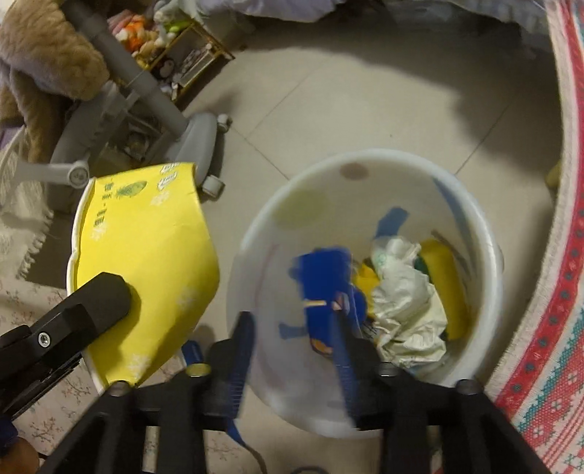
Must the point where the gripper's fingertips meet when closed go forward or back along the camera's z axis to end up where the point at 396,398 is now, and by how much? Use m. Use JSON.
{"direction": "back", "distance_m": 0.073}

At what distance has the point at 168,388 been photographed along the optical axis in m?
0.060

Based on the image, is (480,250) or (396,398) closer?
(396,398)

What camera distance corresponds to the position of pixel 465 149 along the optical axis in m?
0.406

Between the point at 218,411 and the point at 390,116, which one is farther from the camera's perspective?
the point at 390,116

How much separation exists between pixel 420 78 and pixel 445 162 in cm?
32.4

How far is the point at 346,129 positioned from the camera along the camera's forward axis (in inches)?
23.86

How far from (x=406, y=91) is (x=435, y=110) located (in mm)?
119

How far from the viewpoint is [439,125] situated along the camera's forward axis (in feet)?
1.499

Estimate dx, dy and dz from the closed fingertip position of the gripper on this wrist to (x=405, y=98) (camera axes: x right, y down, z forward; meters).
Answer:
(0.312, -0.428, 0.405)

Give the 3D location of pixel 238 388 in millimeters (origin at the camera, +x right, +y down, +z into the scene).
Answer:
(-18, 51, 74)

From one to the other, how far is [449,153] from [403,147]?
11.0 centimetres

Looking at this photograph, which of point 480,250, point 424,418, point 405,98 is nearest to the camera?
point 424,418

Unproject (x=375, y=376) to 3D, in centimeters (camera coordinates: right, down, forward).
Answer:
(2.8, 4.4, 6.9)

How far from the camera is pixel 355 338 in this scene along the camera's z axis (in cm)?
9.1

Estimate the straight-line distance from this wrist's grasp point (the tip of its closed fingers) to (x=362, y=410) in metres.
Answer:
0.075

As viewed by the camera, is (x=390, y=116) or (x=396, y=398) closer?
(x=396, y=398)

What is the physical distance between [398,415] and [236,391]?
52mm

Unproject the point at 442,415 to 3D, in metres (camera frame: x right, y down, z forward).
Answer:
(0.047, 0.054, 0.052)

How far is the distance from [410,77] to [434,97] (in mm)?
126

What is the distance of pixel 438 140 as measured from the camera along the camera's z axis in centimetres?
45.0

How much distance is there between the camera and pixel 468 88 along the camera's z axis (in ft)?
1.410

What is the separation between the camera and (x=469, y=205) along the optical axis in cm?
10.2

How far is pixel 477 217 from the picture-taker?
0.321ft

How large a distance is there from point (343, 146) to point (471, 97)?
0.388 m

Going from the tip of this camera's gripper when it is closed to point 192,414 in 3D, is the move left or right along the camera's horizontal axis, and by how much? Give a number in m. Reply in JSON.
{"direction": "left", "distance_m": 0.028}

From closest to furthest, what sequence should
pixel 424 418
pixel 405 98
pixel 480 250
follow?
pixel 424 418, pixel 480 250, pixel 405 98
